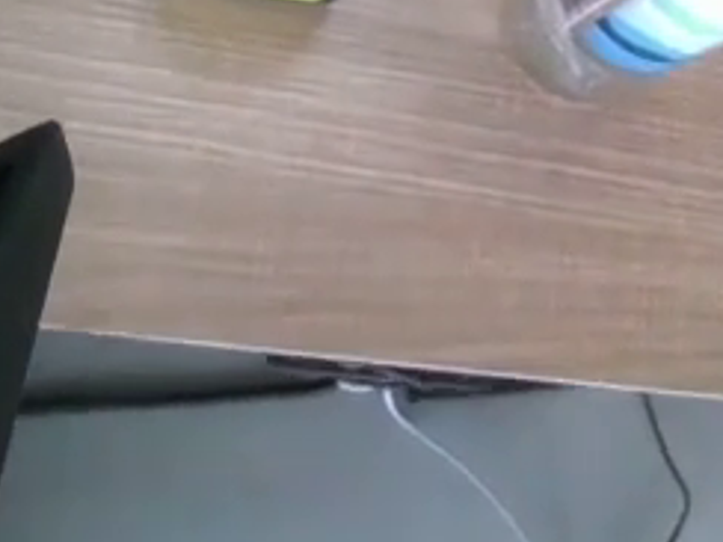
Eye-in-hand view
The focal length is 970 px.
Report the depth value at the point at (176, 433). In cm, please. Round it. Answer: 100 centimeters
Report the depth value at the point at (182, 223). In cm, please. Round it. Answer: 32 centimeters
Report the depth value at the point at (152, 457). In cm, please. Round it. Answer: 99 centimeters
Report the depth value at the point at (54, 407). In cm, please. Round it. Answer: 97 centimeters
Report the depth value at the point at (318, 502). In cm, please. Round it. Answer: 103 centimeters
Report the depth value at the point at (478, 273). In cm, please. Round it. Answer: 34 centimeters
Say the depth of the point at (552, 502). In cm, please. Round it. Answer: 111 centimeters
